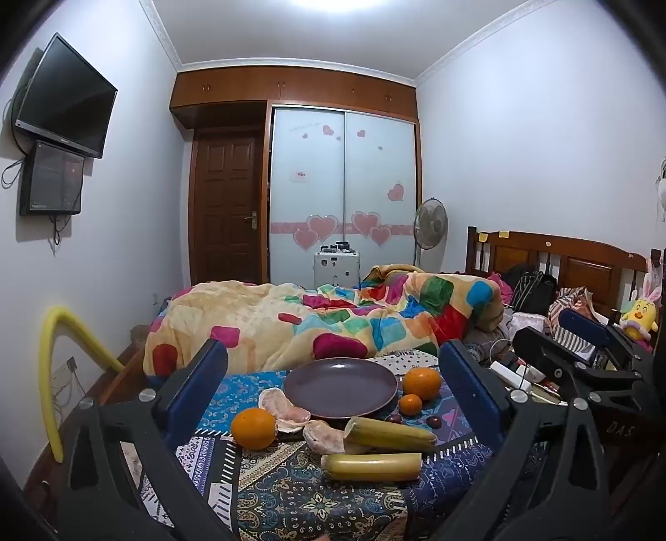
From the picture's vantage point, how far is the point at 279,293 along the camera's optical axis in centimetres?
112.1

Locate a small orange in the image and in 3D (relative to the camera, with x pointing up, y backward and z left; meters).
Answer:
(410, 404), at (-0.204, -0.333, -0.115)

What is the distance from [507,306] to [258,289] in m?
1.284

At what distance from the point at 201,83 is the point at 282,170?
1.307 meters

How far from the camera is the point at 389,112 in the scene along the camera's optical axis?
2230mm

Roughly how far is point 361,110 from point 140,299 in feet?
8.486

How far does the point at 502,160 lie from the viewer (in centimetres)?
135.7

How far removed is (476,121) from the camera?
1.515m

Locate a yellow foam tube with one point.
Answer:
[45, 374]

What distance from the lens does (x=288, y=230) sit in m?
2.251

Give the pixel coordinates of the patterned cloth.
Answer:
(291, 491)

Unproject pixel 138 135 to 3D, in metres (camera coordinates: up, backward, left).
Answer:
(1.011, -1.314, 1.479)

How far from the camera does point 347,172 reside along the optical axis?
227.0cm

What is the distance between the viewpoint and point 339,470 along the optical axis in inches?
8.33

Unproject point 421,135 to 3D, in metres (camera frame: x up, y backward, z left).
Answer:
(1.398, -2.316, -0.913)

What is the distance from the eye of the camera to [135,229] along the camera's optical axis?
147.8 centimetres

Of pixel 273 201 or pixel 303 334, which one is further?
pixel 273 201

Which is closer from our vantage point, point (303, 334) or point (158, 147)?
point (303, 334)

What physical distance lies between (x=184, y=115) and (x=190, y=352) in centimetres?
250.4

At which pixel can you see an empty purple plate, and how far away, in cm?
(340, 387), 41.9 cm

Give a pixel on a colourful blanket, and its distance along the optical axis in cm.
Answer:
[333, 316], 92.0 cm

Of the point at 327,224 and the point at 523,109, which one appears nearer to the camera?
the point at 523,109
